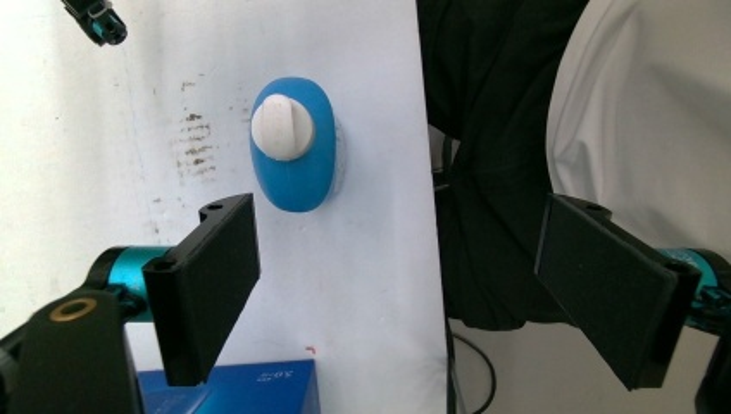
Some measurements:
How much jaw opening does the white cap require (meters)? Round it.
Maybe 0.03 m.
